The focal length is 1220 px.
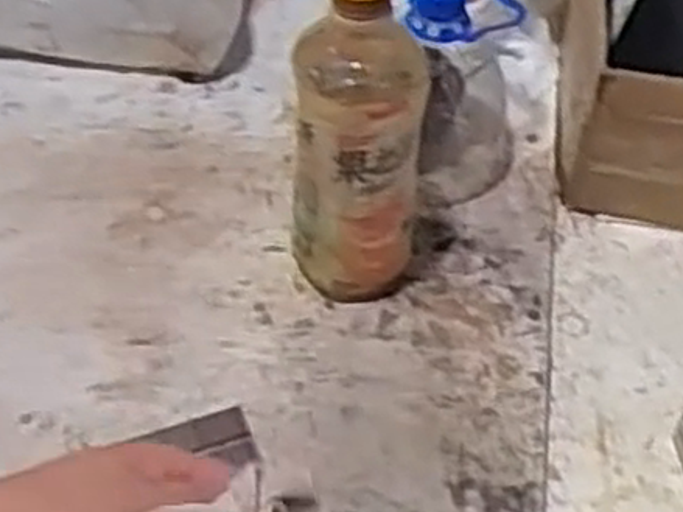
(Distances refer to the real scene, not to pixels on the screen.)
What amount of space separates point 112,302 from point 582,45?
0.433 meters

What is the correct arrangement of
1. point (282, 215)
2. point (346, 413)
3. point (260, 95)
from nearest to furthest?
point (346, 413), point (282, 215), point (260, 95)

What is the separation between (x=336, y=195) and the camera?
27.27 inches

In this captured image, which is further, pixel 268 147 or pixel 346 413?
pixel 268 147

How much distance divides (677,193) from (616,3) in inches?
7.05

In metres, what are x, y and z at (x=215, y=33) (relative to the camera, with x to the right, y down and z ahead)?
(-0.087, -0.155, 0.853)

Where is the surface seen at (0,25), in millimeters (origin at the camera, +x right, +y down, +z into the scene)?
(-238, -161, 864)

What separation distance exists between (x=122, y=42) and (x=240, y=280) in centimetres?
21.4

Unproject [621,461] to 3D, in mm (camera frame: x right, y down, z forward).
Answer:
(165, 121, 711)

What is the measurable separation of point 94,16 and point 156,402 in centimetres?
29.7

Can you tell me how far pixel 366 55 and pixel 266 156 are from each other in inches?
8.61

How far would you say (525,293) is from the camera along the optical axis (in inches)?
30.48

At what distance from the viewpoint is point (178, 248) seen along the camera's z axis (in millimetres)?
787

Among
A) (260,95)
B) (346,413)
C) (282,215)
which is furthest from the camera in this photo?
(260,95)

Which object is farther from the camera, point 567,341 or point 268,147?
point 268,147

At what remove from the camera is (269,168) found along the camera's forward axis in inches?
33.02

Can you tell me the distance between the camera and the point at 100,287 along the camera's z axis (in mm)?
753

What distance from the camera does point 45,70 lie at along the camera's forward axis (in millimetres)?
903

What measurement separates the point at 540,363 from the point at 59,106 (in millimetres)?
382

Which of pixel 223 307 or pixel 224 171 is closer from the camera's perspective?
pixel 223 307

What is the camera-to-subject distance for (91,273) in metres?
0.759

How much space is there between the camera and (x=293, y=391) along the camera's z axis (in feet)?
2.329

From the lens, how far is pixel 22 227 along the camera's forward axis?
783mm
